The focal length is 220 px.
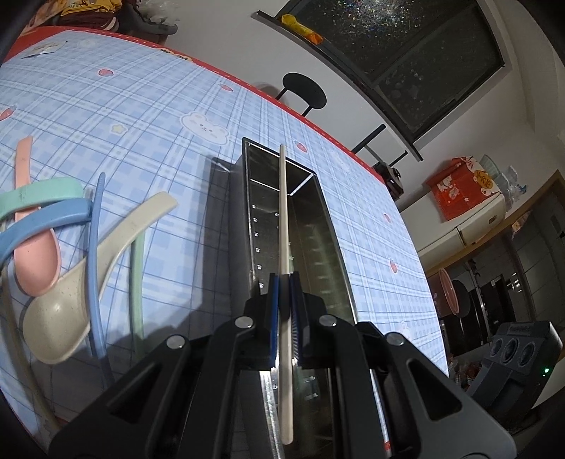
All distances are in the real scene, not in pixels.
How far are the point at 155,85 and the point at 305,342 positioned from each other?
0.334 m

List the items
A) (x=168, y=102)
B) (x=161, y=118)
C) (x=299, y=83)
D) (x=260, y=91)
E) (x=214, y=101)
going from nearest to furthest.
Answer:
(x=161, y=118)
(x=168, y=102)
(x=214, y=101)
(x=260, y=91)
(x=299, y=83)

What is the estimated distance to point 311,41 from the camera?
0.801m

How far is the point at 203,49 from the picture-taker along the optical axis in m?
0.784

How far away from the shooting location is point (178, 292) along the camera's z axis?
0.125m

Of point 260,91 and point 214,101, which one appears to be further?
point 260,91

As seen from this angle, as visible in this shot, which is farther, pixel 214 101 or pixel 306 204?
pixel 214 101

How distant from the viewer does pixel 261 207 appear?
0.217 m

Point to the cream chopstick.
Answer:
[285, 212]

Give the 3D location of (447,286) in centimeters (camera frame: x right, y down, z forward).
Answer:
(80.3, 29.2, 80.4)

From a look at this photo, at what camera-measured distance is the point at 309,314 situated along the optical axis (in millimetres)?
85

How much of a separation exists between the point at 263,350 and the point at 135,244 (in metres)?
0.105

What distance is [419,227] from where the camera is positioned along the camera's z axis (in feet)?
5.178

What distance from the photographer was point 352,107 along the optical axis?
3.800 feet

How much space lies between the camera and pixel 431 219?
4.916 ft

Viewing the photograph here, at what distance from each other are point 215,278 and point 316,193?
136mm

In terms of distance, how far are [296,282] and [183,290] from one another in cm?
7.5

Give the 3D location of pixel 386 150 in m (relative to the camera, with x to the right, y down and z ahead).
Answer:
(0.776, -0.567, 1.424)
